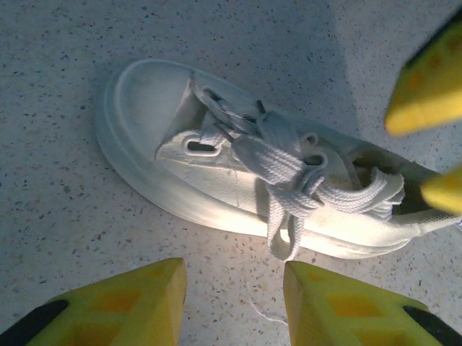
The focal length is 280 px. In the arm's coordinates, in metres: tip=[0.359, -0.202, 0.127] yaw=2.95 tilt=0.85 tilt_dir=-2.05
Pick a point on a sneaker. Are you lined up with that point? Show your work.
Sneaker: pixel (180, 173)
Going straight down, the gripper lands at: (184, 272)
Gap right in the image ~ -0.013 m
Gap up in the image ~ 0.057 m
Image right, in the arm's axes = (cos(yaw), sin(yaw)) = (cos(2.95), sin(2.95)) = (-0.982, 0.190)
Image up, in the arm's axes = (-sin(yaw), cos(yaw)) = (-0.190, -0.982)
Move = gap right * image right + gap up * image up = -0.013 * (-0.982, 0.190) + 0.057 * (-0.190, -0.982) = (0.002, -0.058) m
New position = tip + move = (0.359, -0.202) + (0.002, -0.058) = (0.361, -0.260) m
Length of the move = sqrt(0.002**2 + (-0.058)**2) = 0.058 m
Lined up (within 0.02 m)? 0.058 >= 0.02, so no
